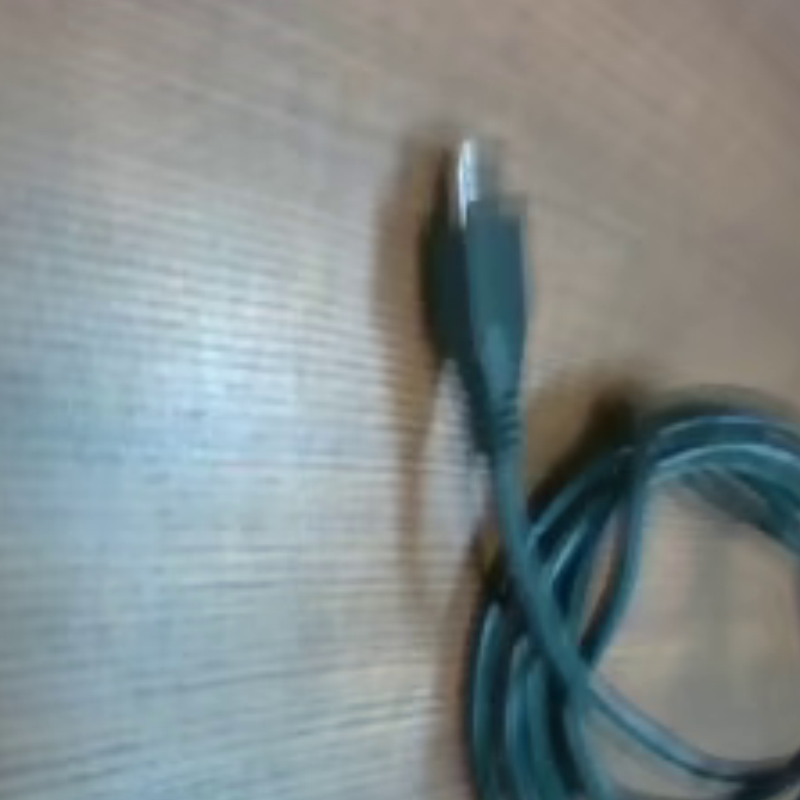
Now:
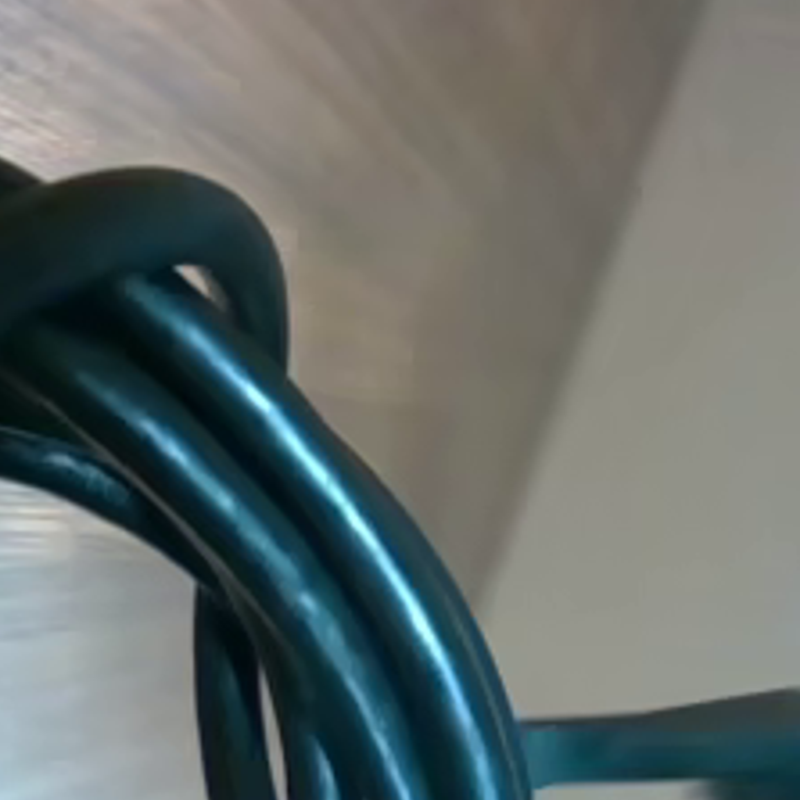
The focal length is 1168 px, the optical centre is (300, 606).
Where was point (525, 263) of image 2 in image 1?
out of view
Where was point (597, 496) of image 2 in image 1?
out of view
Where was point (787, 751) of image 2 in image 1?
out of view
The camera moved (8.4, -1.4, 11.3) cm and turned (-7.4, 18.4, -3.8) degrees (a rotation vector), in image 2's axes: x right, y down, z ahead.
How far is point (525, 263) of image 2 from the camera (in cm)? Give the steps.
Match in image 1: out of view, so can't triangulate
Depth: about 57.3 cm
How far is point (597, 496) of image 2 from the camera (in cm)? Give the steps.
Match in image 1: out of view, so can't triangulate
Depth: about 77.4 cm
